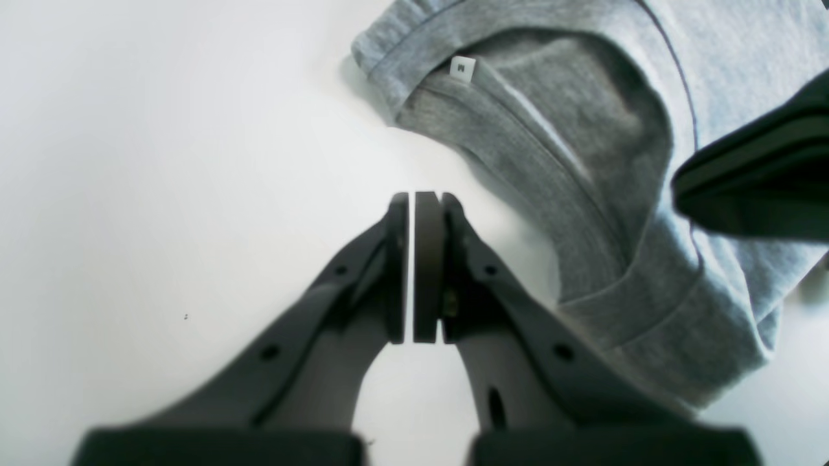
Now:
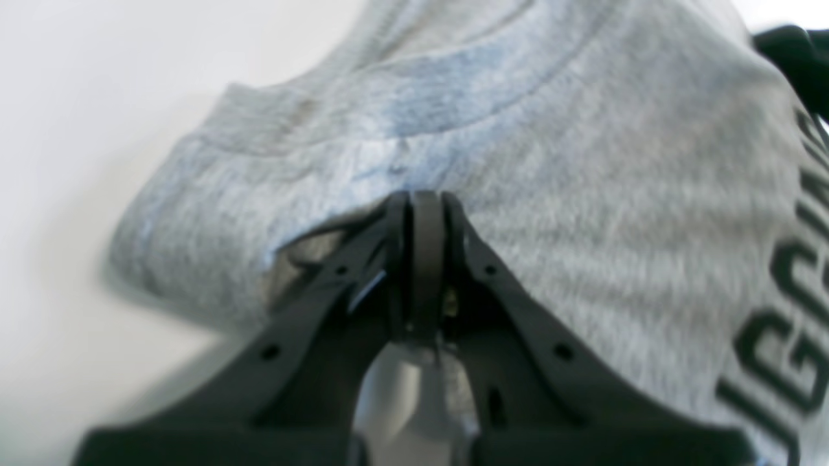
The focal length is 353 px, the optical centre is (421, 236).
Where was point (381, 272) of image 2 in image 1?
on the gripper
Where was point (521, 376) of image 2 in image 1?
on the gripper
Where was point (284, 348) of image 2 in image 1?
on the gripper
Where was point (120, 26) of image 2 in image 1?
out of view
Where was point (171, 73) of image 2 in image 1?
out of view
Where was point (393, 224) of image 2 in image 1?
on the gripper
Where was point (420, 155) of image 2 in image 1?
out of view
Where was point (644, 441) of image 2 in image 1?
on the gripper
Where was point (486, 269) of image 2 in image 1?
on the gripper
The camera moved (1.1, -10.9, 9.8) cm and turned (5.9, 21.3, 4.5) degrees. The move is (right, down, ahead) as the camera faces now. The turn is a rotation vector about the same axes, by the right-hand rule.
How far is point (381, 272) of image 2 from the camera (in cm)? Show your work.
Match in image 1: it moves with the camera, so can't triangulate
Estimated depth ≈ 8.8 cm
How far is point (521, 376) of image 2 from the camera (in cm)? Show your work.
Match in image 1: it moves with the camera, so can't triangulate
Estimated depth ≈ 6.5 cm
